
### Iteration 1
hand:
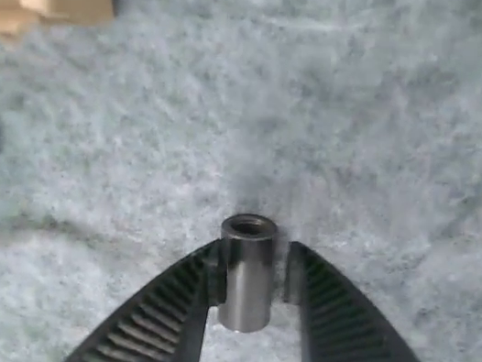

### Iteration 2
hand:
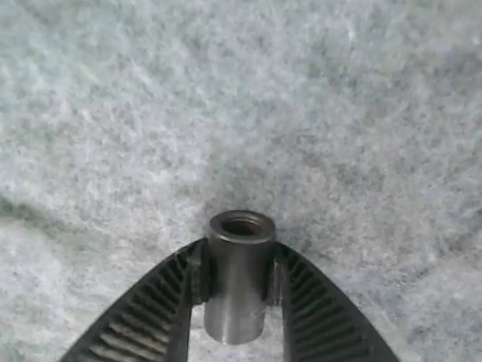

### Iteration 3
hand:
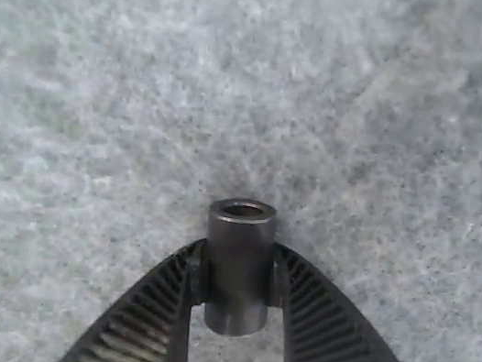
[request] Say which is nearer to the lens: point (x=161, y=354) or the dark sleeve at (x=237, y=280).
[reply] point (x=161, y=354)
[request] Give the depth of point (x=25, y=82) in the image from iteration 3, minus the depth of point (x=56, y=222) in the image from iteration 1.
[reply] -2.8 cm
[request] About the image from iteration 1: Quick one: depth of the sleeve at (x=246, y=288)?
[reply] about 12.1 cm
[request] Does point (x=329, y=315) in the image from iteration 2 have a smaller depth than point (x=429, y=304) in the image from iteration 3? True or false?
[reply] true
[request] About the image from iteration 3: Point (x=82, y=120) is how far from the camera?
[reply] about 11.1 cm
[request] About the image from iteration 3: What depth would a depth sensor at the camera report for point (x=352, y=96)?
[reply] about 10.9 cm
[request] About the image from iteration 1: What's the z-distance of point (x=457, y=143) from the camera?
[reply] about 11.9 cm
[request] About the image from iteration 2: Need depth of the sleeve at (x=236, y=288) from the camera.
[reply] about 10.9 cm
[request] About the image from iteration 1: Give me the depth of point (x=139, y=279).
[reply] about 14.2 cm
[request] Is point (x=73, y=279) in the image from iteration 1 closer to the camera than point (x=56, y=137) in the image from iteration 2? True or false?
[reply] false
